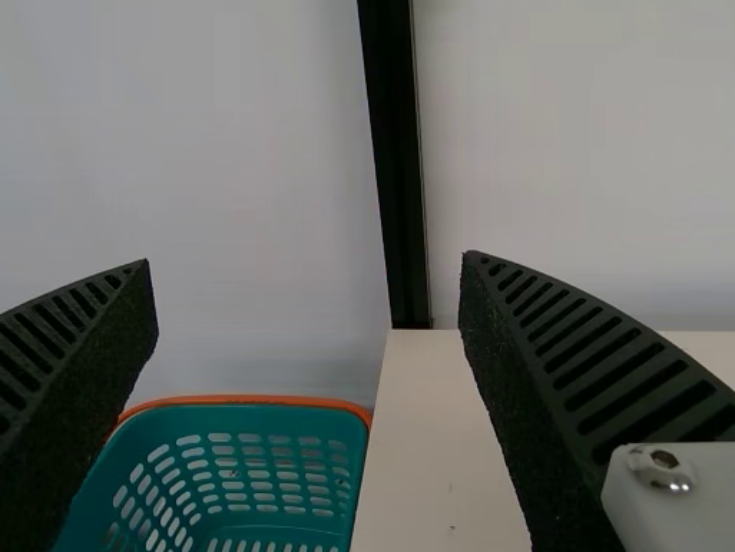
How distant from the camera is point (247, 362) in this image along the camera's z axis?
0.735 meters

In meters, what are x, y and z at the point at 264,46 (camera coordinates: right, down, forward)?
(-0.095, -0.210, 0.499)

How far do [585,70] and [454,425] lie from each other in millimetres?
327

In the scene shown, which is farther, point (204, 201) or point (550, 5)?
point (204, 201)

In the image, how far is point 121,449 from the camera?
551 mm

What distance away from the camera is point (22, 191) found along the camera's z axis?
0.621 m

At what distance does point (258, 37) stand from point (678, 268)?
47.4 cm

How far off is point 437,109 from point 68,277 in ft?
1.632

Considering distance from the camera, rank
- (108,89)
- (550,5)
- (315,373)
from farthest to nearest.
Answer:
(315,373) > (108,89) > (550,5)

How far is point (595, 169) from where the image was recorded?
0.538 m

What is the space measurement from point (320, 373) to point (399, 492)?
317 millimetres

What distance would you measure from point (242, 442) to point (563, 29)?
0.518 m

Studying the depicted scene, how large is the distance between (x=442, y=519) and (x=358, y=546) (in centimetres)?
6.2

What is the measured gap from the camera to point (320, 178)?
0.570 metres

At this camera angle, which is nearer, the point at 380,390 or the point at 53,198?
the point at 380,390

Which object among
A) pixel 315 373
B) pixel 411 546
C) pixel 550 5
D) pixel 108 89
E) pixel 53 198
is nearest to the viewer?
pixel 411 546

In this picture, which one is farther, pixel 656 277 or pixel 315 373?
pixel 315 373

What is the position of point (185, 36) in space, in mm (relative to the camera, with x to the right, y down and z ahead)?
(-169, -222, 502)

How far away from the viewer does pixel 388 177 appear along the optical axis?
1.719ft

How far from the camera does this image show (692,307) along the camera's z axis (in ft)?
1.978

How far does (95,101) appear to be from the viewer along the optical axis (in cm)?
54.8

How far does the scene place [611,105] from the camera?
1.652 feet

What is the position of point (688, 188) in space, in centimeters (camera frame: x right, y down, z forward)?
(30.4, -8.3, 53.5)
